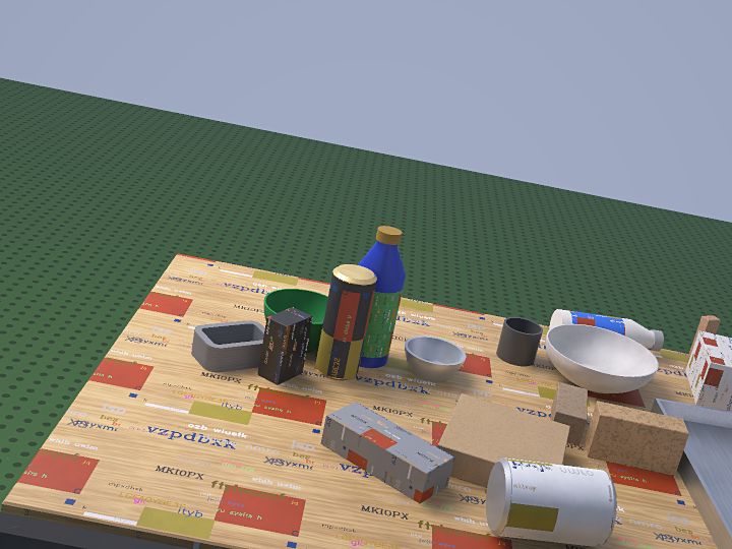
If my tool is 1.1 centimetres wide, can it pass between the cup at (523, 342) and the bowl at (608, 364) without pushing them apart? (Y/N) N
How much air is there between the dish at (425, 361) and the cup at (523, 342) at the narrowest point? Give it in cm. 8.7 centimetres
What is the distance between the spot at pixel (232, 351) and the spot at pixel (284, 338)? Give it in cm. 6.9 centimetres
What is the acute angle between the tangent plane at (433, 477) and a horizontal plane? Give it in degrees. 89 deg
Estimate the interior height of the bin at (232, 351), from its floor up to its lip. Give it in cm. 2.4 centimetres
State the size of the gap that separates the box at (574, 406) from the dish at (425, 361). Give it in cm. 11.8 centimetres
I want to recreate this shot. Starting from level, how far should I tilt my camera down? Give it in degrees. 21 deg
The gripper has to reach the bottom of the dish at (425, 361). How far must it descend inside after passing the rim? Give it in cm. 2.6 centimetres
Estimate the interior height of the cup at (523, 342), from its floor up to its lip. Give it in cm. 4.6 centimetres
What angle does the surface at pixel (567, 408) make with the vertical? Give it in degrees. 89 deg
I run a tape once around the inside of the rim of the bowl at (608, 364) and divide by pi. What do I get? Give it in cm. 14.6 centimetres
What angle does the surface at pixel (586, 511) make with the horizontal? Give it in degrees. 64 deg
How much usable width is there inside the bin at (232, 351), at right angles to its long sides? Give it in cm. 4.4 centimetres
